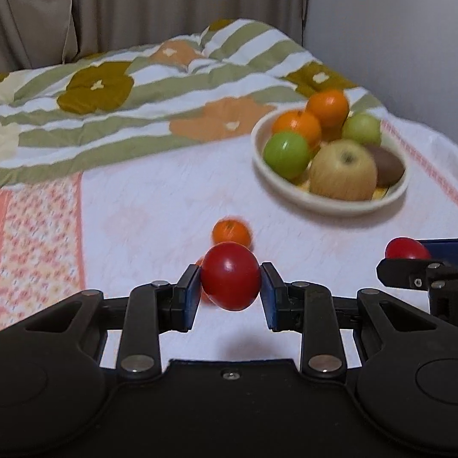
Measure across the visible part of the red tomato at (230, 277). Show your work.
Actual span ≈ 3.2 cm
Opposite edges: (230, 241), (230, 310)
Span in the image = 310 - 241 = 69 px
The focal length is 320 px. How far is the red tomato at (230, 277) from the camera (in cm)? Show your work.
Distance = focal length × actual span / span in the image = 320 × 3.2 / 69 = 14.8 cm
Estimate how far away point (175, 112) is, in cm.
81.0
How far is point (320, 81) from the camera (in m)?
0.906
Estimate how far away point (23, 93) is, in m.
0.945
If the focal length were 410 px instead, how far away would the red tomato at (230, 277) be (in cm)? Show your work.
Distance = focal length × actual span / span in the image = 410 × 3.2 / 69 = 19.0 cm
